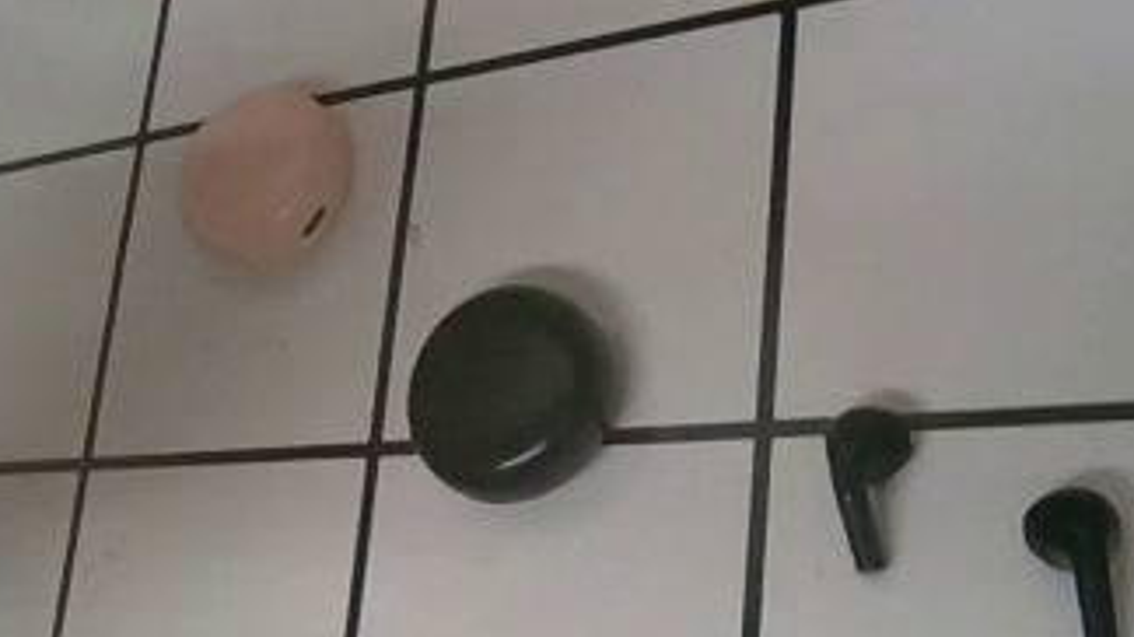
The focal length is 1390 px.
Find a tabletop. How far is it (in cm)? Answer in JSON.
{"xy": [1044, 117], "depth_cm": 27.5}
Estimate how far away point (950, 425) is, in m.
0.270
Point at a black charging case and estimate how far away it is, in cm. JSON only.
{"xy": [519, 393], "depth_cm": 29.8}
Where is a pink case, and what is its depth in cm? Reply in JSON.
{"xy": [260, 173], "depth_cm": 35.4}
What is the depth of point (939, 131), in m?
0.286
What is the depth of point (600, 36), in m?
0.335
